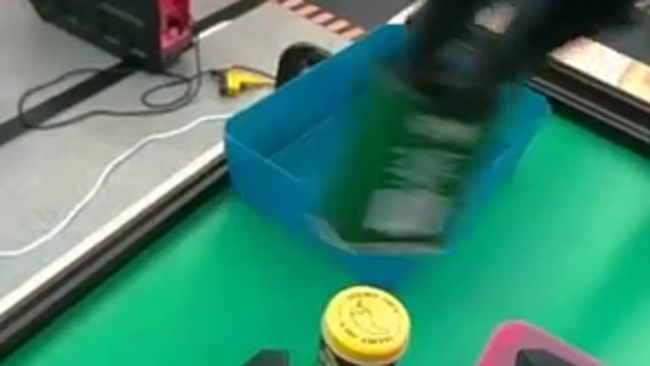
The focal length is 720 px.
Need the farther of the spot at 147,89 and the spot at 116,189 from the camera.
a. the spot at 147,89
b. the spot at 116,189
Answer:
a.
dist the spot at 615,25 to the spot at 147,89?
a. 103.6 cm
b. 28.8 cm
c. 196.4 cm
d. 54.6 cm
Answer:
c.
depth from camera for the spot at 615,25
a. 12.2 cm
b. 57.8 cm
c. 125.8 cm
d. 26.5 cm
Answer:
d.
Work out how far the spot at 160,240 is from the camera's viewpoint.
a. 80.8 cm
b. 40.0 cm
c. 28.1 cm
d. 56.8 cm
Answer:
d.
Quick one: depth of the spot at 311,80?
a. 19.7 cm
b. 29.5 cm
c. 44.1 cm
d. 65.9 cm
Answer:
d.
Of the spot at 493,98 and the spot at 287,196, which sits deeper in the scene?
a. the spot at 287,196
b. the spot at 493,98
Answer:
a.
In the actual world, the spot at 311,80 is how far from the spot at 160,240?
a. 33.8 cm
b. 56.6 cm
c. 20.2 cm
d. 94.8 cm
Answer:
c.
